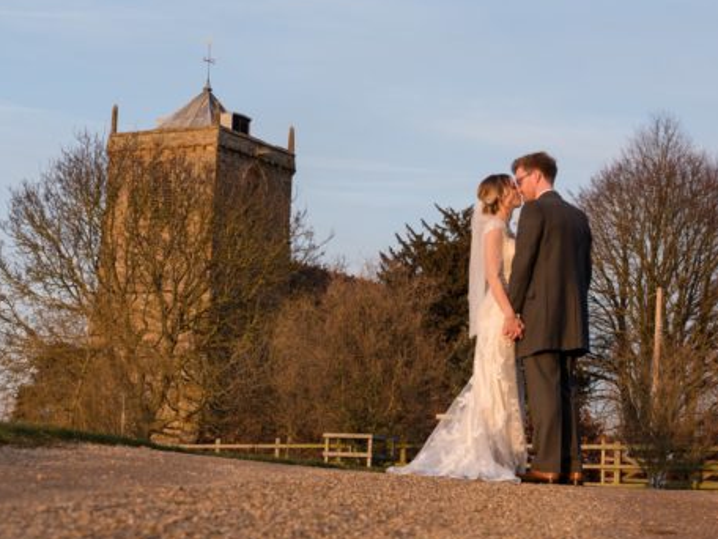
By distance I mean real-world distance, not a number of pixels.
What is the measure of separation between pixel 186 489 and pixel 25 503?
3.77 ft

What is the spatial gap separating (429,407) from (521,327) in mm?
25029

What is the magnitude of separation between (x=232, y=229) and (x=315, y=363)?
14.8 ft

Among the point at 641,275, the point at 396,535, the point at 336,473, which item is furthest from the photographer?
the point at 641,275

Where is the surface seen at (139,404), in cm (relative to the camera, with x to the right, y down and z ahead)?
(-527, 323, 2996)

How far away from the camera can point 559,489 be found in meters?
9.51

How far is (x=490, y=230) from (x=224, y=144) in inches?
1808

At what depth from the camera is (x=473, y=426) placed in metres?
11.1

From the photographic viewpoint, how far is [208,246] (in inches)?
1388

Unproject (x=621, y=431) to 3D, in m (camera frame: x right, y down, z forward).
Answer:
(6.27, 3.86, 29.89)

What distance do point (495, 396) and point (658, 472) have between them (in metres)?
17.3

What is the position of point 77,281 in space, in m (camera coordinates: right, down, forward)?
(-7.46, 0.31, 33.15)

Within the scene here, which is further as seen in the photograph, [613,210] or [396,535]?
[613,210]

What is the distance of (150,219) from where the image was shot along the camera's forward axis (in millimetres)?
34932

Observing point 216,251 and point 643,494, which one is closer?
point 643,494

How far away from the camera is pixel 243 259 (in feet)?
116

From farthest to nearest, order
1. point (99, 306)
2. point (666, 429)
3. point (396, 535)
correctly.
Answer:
point (99, 306), point (666, 429), point (396, 535)

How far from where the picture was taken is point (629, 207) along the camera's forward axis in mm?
40139

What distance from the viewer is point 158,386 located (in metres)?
32.6

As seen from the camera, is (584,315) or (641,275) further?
(641,275)

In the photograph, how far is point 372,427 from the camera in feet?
111

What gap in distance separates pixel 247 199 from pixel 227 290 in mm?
3856

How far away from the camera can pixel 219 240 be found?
35.7 metres
